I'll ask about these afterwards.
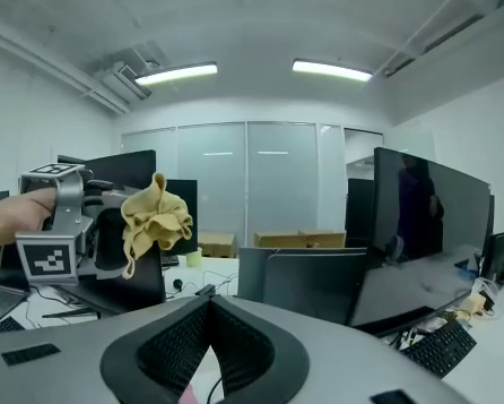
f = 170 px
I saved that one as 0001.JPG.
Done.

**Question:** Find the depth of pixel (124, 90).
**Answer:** 2.17 meters.

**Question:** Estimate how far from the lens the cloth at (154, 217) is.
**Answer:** 0.19 meters.

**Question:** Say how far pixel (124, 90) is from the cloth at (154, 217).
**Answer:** 3.46 meters.

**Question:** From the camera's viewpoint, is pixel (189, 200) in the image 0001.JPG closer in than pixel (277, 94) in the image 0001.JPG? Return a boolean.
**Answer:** True

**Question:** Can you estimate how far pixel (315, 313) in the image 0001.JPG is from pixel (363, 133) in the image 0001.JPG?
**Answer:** 3.44 meters.

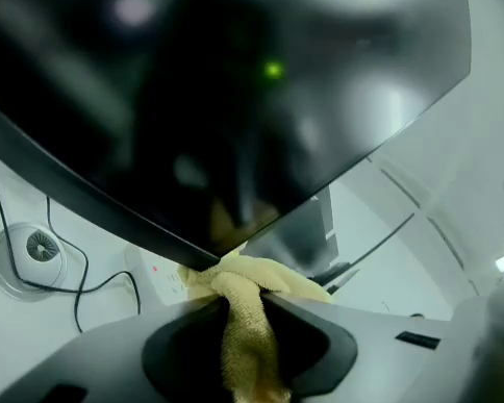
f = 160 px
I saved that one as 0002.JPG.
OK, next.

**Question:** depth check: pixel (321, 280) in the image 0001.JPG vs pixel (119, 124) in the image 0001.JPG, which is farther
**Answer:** Pixel (119, 124) in the image 0001.JPG.

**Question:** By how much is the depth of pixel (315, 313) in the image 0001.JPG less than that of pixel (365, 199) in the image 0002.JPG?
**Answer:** 2.61 meters.

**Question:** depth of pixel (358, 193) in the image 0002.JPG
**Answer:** 3.13 meters.

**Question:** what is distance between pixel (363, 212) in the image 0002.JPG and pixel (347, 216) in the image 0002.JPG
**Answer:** 0.36 meters.

